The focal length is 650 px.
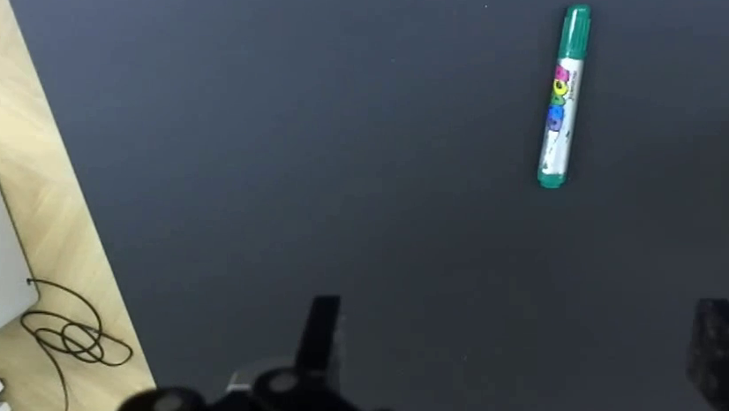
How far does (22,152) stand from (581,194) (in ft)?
4.391

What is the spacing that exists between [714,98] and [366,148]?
237 mm

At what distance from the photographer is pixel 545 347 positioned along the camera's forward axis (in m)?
0.497

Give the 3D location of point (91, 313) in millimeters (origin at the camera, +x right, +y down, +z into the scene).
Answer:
(-642, 256, 1552)

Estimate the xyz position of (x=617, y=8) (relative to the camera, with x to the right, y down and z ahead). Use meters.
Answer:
(0.162, -0.126, 0.414)

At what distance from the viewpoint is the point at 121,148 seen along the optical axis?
517 mm

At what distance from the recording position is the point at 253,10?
0.462 metres

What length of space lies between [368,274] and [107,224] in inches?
8.64

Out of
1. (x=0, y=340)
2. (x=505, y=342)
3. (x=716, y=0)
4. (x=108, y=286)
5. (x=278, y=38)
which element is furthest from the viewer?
(x=0, y=340)

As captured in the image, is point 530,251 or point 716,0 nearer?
point 716,0

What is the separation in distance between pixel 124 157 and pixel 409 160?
225 mm

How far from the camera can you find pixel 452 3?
433mm

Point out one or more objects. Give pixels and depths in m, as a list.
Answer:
- slim green-and-white marker (564, 96): 0.420 m

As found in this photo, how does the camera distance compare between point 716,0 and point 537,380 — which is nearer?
point 716,0

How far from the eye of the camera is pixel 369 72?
459 millimetres

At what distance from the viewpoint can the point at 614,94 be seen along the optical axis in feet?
1.410

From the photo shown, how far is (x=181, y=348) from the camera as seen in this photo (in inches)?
22.37

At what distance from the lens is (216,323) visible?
552 mm
